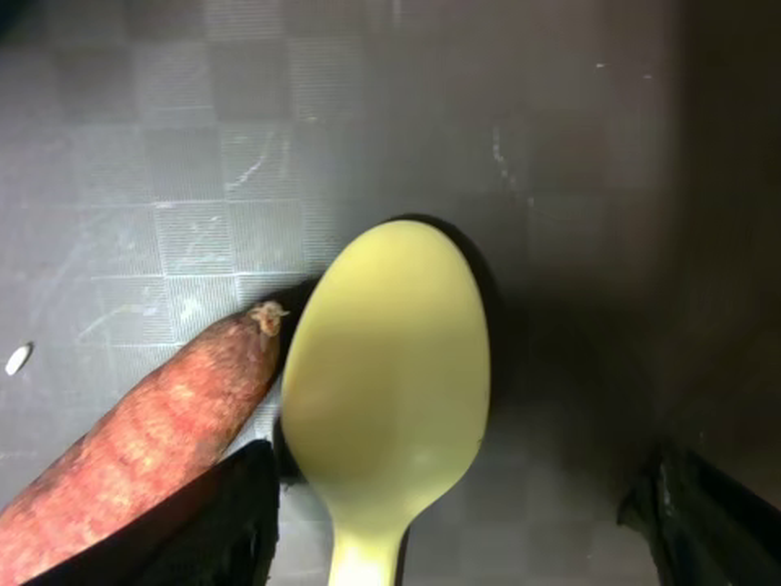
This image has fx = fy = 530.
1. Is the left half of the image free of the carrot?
No.
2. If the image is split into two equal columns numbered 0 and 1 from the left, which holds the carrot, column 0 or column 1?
Column 0.
